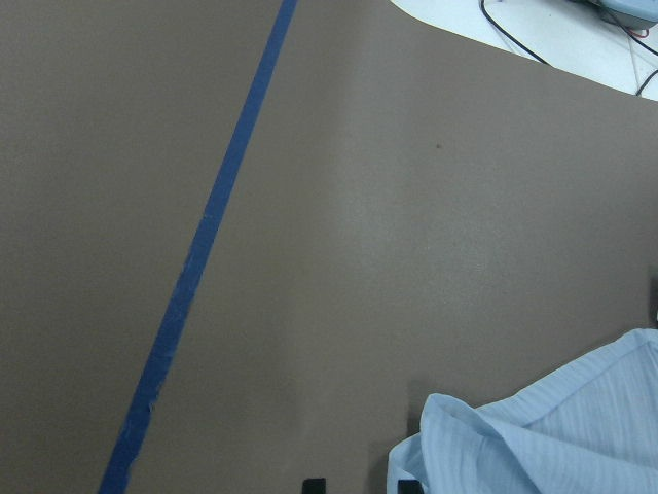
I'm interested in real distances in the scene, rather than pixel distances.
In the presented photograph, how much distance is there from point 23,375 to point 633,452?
294 mm

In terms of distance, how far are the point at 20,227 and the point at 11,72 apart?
9.9 cm

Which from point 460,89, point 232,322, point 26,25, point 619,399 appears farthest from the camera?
point 460,89

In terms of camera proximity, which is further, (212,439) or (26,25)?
(26,25)

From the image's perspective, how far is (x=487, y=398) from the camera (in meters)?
0.241

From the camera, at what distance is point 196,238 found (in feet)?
0.798

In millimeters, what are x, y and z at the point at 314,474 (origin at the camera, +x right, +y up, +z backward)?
(-7, -97, -207)

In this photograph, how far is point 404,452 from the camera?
0.219 metres

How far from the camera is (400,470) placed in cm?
21.5

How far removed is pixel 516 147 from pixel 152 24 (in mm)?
251

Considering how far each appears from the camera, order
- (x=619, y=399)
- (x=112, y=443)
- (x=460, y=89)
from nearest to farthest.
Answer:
(x=112, y=443)
(x=619, y=399)
(x=460, y=89)

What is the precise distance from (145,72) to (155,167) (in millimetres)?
68

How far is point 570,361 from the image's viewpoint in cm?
26.2

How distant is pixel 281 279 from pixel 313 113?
11.5 centimetres

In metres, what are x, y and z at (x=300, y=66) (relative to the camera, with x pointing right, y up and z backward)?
(-0.019, 0.121, -0.314)

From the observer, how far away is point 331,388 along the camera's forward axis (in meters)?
0.225

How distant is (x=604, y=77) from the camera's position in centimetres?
56.6

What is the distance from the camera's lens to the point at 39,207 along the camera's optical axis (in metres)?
0.231

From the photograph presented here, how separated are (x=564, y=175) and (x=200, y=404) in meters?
0.273

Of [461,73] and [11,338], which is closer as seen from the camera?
[11,338]

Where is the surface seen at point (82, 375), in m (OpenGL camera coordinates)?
(-0.105, -0.053, -0.203)

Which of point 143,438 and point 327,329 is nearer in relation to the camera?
point 143,438

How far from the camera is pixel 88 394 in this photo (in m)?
0.200
